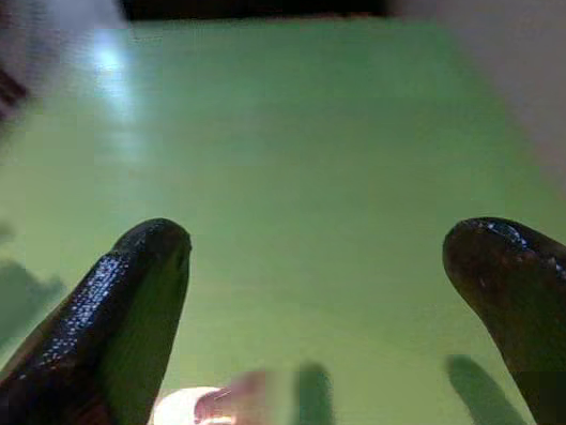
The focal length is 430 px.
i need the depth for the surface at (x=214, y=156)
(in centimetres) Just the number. 37.2
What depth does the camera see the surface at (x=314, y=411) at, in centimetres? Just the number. 20.9
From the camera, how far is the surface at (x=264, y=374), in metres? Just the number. 0.223
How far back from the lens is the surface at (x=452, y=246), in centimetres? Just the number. 10.0
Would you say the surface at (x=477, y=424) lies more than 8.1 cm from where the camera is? Yes.
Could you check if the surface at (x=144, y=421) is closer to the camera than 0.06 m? No.
